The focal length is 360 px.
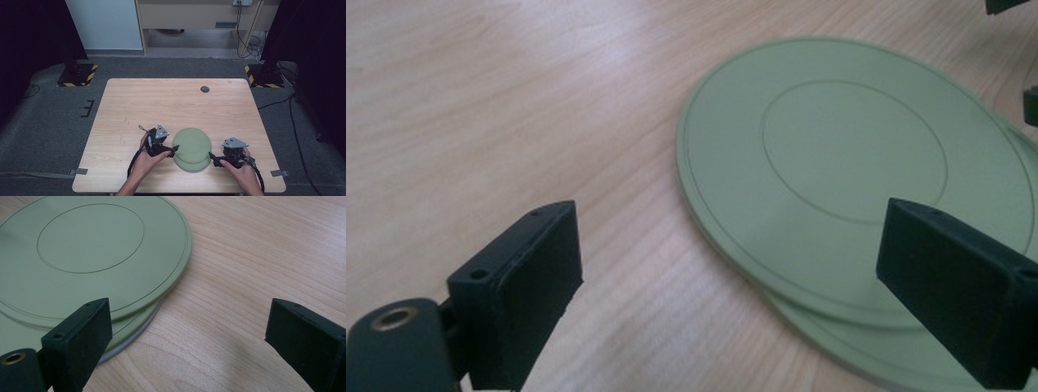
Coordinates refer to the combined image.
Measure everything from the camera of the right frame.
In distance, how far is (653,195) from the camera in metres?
0.162

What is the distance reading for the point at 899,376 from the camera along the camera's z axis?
0.389ft

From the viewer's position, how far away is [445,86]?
194 mm

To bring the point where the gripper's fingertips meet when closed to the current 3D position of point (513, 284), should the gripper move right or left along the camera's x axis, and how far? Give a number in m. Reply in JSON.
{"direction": "left", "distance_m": 0.042}

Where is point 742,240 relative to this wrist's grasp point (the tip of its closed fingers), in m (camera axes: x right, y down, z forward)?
(0.010, 0.010, 0.027)

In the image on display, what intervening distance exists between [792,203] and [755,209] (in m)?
0.016

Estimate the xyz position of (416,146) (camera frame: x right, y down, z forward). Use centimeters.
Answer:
(-13.5, -2.5, 17.2)

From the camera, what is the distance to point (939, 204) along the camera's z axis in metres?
0.149

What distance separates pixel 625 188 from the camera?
16.3 cm

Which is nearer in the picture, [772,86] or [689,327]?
[689,327]

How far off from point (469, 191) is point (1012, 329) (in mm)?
187

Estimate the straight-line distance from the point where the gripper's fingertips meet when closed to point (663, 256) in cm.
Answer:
4.3

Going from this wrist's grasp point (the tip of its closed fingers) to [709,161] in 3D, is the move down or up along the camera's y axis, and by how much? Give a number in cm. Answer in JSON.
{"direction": "up", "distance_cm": 2.4}

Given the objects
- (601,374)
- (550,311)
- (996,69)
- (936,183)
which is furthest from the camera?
(996,69)

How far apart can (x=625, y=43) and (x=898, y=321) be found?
0.202 metres

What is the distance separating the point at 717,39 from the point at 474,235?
174mm

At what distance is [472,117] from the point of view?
7.22 inches

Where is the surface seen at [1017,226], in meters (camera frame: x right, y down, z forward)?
(0.133, 0.012, 0.144)

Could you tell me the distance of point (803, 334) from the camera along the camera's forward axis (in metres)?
0.127

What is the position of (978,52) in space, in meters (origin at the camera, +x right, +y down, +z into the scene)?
(0.182, -0.091, 0.223)

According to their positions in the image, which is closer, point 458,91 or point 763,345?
point 763,345

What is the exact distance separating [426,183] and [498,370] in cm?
13.8

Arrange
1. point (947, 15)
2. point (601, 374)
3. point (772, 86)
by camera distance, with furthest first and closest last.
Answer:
point (947, 15)
point (772, 86)
point (601, 374)

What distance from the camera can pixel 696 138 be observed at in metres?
0.169

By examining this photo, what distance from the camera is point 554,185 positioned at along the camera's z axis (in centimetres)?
16.3

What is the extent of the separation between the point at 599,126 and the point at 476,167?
2.41 inches

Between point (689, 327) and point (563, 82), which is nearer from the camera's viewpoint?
point (689, 327)
